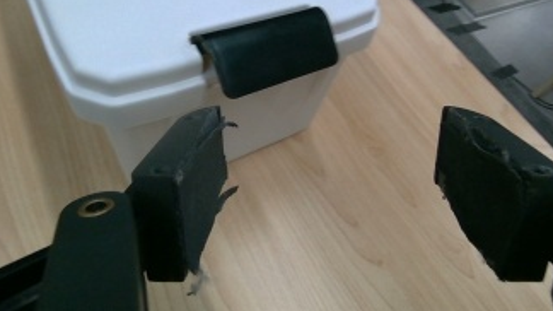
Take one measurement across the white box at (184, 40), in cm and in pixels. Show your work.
Physical span: about 16.8 cm
Edge pixels: (43, 40), (369, 40)
Span in pixels = 369 - 43 = 326 px
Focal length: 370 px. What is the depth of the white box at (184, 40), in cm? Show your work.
Depth = focal length * physical span / span in pixels = 370 * 16.8 / 326 = 19.1 cm
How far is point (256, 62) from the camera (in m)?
0.169
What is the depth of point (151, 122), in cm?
18.1
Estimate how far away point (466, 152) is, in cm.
8.4
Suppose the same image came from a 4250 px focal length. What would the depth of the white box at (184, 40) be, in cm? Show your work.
Depth = focal length * physical span / span in pixels = 4250 * 16.8 / 326 = 219.0 cm
